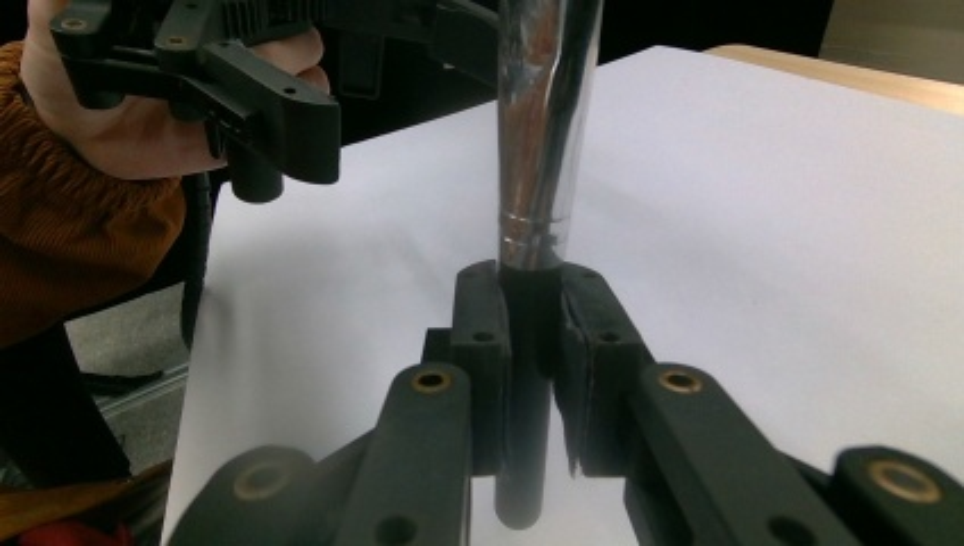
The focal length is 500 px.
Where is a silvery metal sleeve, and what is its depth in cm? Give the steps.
Pixel: (551, 28)
Opposite edges: (502, 132), (581, 136)
Span in the image = sqrt((581 - 502)^2 + (136 - 132)^2) = 79 px
Actual span ≈ 1.1 cm
Distance = focal length * actual span / span in the image = 500 * 1.1 / 79 = 7.0 cm
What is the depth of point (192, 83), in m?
0.14
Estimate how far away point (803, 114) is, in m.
0.36
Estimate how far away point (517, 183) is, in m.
0.07
